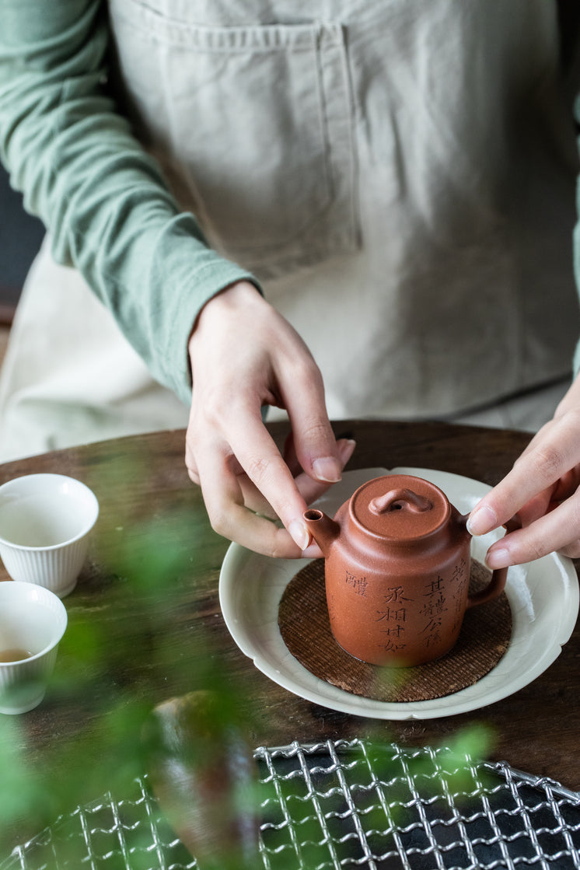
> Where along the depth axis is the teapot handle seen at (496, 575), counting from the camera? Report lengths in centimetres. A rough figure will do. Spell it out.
sixty-four centimetres
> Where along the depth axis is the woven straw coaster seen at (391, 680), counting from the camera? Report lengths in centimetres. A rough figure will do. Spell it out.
sixty-two centimetres
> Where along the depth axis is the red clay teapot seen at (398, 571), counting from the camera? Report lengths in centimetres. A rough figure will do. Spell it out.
sixty centimetres
